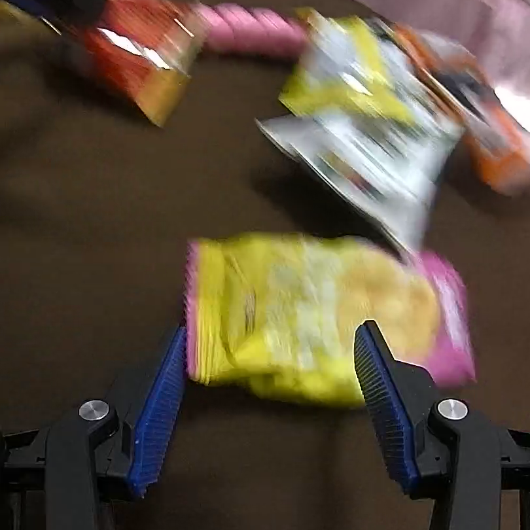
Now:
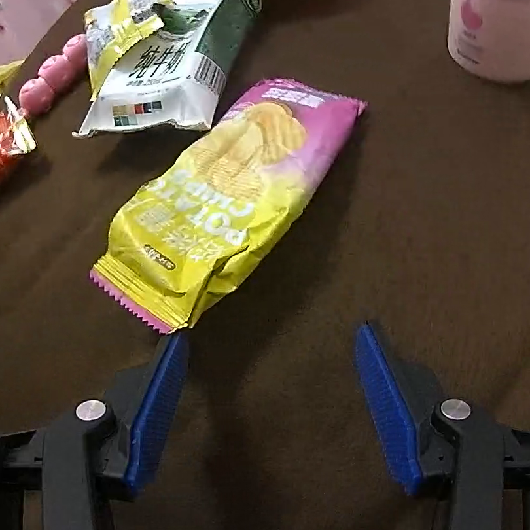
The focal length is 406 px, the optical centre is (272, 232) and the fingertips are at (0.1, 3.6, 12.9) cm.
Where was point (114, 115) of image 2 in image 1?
[322, 157]
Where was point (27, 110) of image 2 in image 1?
[203, 42]
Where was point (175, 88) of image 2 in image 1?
[400, 195]
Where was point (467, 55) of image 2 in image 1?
out of view
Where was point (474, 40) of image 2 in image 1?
out of view
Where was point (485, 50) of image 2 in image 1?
out of view
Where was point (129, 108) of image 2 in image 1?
[345, 168]
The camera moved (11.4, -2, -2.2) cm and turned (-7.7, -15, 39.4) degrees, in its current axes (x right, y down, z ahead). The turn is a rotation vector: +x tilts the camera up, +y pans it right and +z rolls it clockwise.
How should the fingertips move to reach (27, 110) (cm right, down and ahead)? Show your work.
Same point in image 1: (203, 42)
Lens distortion: too large to triangulate
Depth by eye ~ 25.1 cm
Right of the camera ~ -18.1 cm
Down from the camera ~ -9.0 cm
From the fingertips = (right, down, depth) - fingertips = (-18.1, -9.0, 25.1) - (0.1, 3.6, 12.9) = (-18.2, -12.6, 12.2) cm
If I closed now, would that point be between the fingertips? no
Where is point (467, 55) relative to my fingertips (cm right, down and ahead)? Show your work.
Same point in image 1: out of view, so can't triangulate
Depth by eye ~ 16.3 cm
Right of the camera ~ 9.3 cm
Down from the camera ~ -8.4 cm
From the fingertips = (right, down, depth) - fingertips = (9.3, -8.4, 16.3) - (0.1, 3.6, 12.9) = (9.2, -12.0, 3.4) cm
If I closed now, would that point be between the fingertips? no
